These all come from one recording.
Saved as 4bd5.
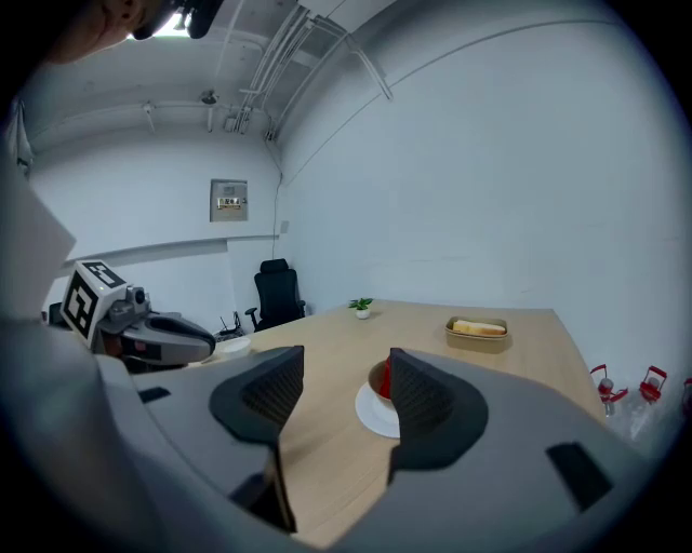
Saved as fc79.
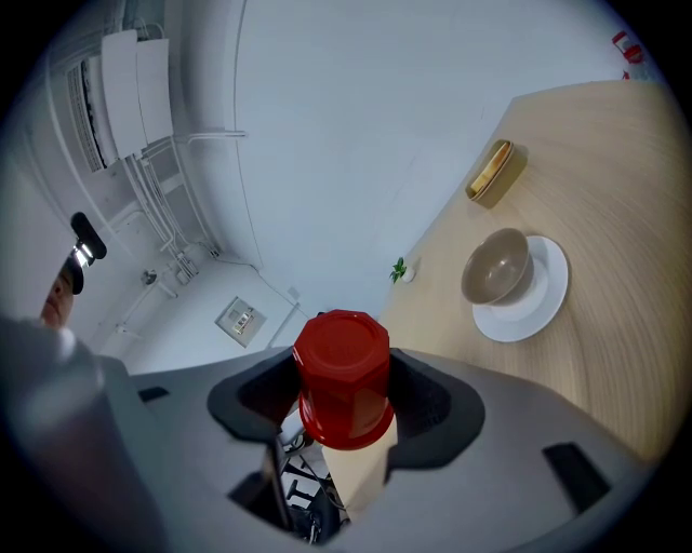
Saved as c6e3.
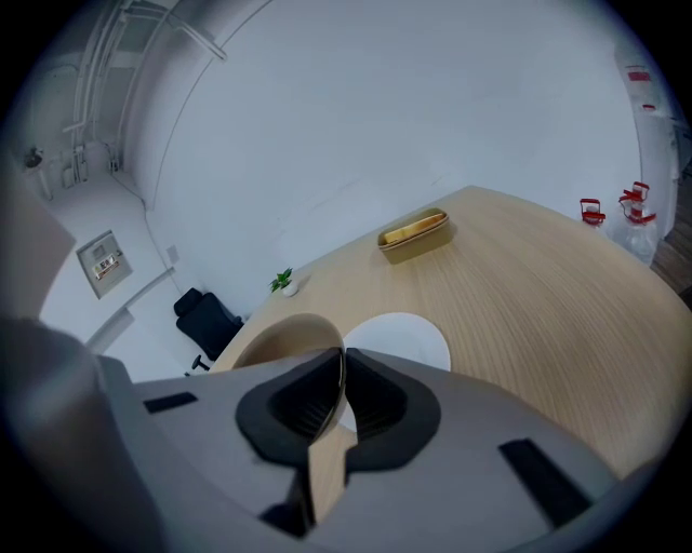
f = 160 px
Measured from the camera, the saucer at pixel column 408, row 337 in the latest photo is 190 mm away.
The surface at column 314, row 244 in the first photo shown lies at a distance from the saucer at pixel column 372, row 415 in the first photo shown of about 1529 mm.
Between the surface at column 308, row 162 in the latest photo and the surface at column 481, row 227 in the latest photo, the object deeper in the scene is the surface at column 308, row 162 in the latest photo.
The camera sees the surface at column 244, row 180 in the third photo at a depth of 740 mm.
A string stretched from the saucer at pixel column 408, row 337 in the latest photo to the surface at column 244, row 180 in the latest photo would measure 1019 mm.
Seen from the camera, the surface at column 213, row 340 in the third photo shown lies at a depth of 1356 mm.
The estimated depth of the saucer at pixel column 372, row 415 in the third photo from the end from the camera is 218 mm.
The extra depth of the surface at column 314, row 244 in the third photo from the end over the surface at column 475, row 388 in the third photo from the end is 1573 mm.
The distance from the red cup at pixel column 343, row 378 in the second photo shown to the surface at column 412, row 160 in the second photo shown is 819 mm.
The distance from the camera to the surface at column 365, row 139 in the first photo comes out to 966 mm.
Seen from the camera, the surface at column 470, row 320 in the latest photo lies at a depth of 159 mm.
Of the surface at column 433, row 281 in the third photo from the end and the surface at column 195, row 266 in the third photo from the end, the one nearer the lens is the surface at column 433, row 281 in the third photo from the end.
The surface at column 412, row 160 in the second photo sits 607 mm from the camera.
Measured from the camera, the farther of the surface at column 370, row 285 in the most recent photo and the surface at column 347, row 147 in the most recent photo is the surface at column 347, row 147 in the most recent photo.
